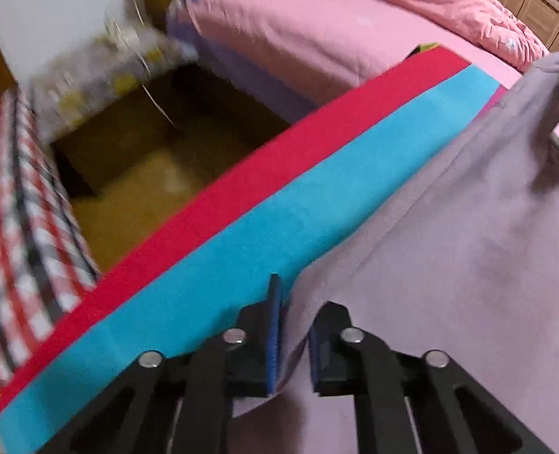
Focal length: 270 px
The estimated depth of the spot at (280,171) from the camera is 17 cm.
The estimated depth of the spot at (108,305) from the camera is 13 cm.
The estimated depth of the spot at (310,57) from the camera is 48 cm.
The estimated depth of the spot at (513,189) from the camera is 17 cm.
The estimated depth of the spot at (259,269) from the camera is 14 cm.
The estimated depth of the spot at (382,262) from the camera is 15 cm.
